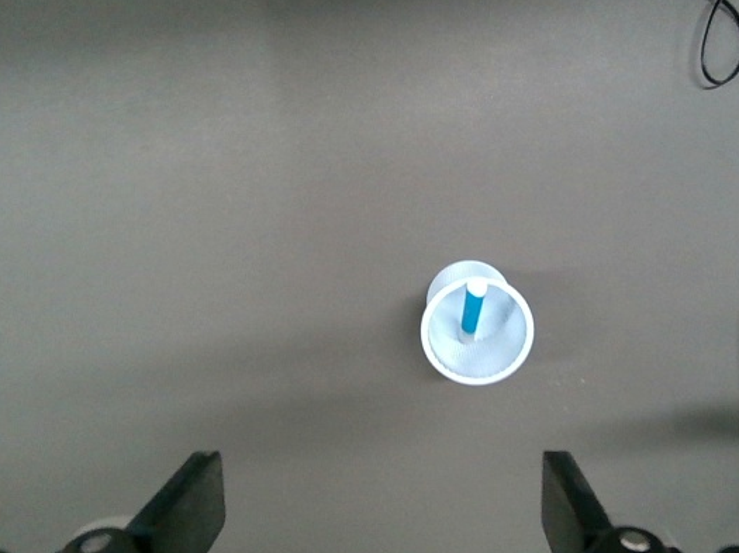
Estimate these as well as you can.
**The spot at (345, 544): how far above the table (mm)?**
around 0 mm

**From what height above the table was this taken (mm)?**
around 518 mm

